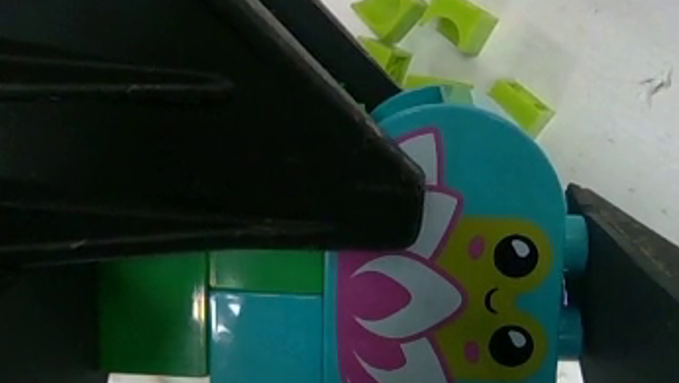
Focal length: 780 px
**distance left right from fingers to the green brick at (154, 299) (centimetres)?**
left: 3.1

